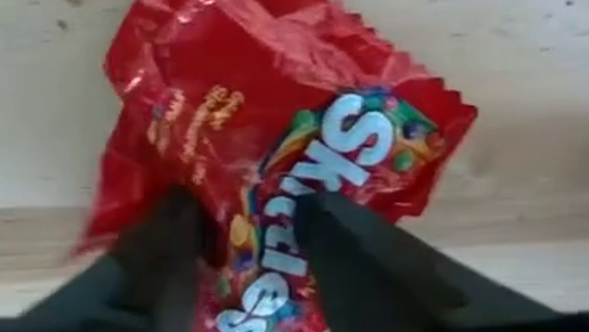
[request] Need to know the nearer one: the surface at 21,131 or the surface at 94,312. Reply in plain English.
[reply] The surface at 94,312 is nearer the lens.
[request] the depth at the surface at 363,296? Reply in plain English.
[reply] About 8.5 cm.
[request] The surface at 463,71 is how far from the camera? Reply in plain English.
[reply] Approximately 9.8 cm.
